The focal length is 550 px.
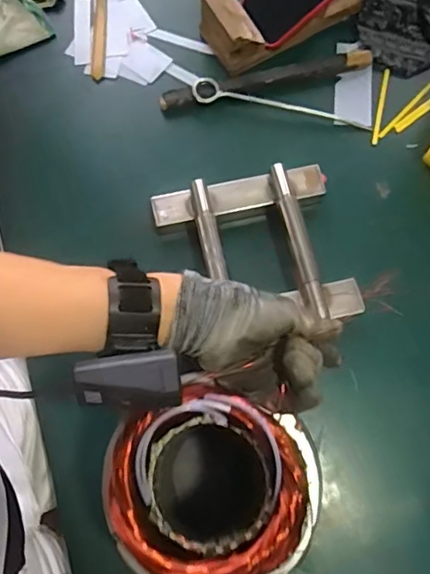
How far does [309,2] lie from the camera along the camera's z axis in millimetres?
641

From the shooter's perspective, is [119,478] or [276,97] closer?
[119,478]

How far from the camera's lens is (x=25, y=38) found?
26.32 inches

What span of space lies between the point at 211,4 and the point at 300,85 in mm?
145

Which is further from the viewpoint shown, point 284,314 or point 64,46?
point 64,46

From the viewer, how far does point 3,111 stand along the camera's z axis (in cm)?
66.9

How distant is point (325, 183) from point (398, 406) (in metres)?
0.26

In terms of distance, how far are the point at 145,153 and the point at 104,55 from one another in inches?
5.45

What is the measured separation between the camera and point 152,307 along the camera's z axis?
0.37 metres

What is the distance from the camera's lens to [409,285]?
62.4 cm

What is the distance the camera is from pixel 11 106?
669mm

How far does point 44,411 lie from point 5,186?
0.29 m

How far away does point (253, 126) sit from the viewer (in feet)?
2.18

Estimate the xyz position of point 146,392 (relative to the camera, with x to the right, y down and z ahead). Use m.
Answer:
(-0.044, 0.066, 0.347)

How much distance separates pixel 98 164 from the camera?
2.253 feet

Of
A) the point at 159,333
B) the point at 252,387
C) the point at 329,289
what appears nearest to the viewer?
the point at 159,333

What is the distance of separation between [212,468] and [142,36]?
1.736 feet

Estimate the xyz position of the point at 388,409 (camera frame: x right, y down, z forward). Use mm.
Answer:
(178, 126, 598)

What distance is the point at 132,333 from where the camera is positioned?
0.37 meters

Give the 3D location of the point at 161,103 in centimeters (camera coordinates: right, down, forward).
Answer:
(-6.6, -22.3, 65.3)

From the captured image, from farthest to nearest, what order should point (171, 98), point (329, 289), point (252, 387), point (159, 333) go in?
point (171, 98)
point (329, 289)
point (252, 387)
point (159, 333)

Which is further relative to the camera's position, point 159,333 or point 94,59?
point 94,59

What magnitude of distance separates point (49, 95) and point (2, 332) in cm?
43.3
